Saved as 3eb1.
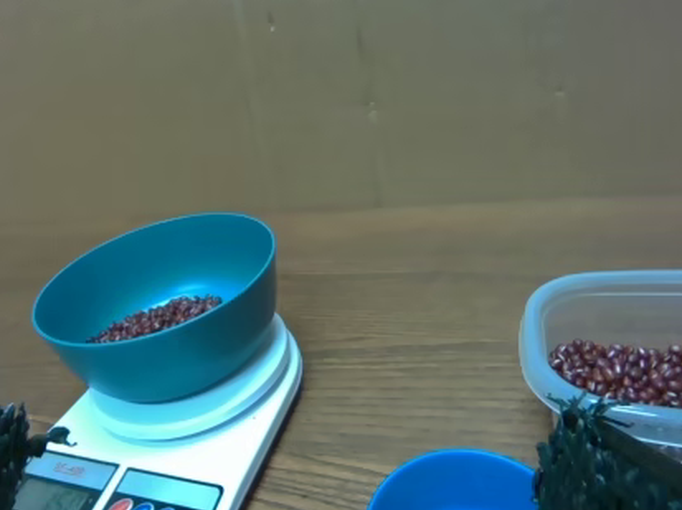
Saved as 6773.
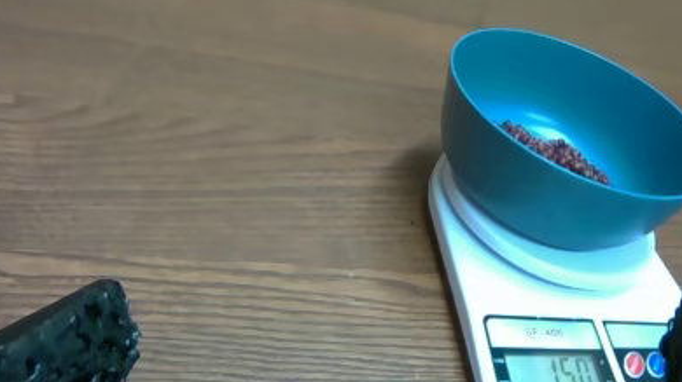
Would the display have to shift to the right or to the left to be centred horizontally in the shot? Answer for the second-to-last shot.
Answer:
right
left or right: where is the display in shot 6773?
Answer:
right
